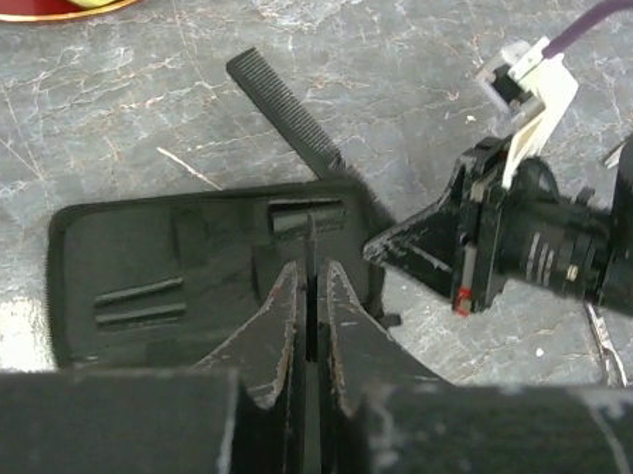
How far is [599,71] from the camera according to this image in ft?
1.697

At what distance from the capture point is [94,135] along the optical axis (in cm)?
36.1

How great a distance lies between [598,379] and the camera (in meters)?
0.482

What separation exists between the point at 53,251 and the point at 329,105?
0.715 feet

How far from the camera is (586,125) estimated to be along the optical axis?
1.657 feet

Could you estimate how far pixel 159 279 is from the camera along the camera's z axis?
35.9 cm

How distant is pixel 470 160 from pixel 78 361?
260 mm

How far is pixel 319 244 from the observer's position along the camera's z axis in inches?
15.78

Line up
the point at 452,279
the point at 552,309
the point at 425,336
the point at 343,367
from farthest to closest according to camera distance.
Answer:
the point at 552,309 > the point at 425,336 > the point at 452,279 > the point at 343,367

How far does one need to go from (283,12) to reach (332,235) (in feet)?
0.572

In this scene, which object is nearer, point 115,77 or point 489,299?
point 489,299

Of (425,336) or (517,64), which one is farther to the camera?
(425,336)

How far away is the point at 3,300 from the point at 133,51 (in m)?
0.181

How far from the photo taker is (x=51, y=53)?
0.356 m

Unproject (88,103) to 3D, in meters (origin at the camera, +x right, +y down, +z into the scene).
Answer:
(-0.150, -0.088, 0.362)

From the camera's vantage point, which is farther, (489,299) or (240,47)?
(240,47)

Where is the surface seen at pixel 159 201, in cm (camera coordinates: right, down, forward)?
(-10.4, -2.4, 36.9)

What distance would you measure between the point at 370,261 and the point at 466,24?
230mm

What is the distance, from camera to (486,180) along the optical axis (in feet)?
0.993

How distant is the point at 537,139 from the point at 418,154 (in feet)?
0.472

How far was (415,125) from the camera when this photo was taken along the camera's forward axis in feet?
1.455

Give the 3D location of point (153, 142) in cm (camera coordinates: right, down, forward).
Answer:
(-11.0, -6.4, 37.4)

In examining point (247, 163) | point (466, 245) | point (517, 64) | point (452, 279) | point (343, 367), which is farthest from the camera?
point (247, 163)
